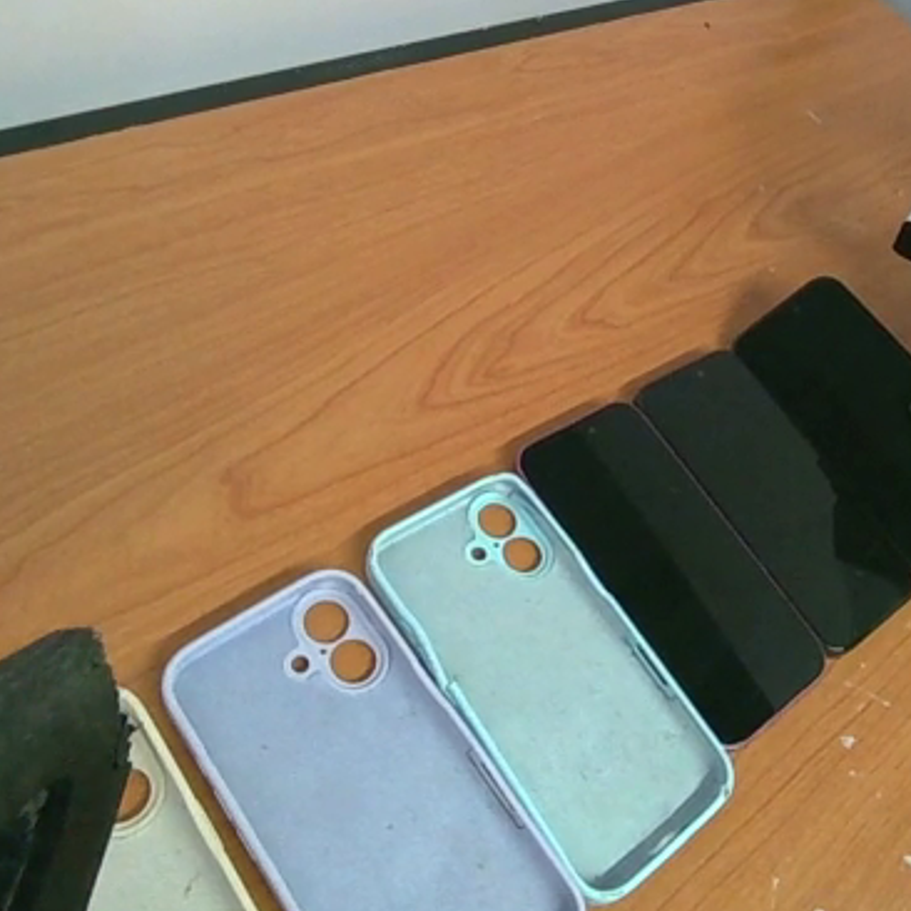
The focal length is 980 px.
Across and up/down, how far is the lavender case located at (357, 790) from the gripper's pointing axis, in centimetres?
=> 7.2 cm left, 19.7 cm down
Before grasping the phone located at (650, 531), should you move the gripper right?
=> Yes
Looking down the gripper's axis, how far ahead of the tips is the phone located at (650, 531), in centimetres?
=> 26.8 cm
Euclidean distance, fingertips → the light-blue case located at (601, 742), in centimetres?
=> 28.3 cm
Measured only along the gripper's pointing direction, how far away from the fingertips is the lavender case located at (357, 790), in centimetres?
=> 15.3 cm
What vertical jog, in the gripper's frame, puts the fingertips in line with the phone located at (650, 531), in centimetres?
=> 17.7 cm down
